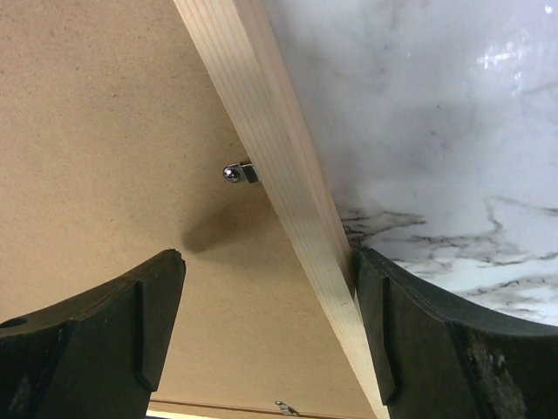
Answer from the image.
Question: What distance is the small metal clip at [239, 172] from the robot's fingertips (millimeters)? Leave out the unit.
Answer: 41

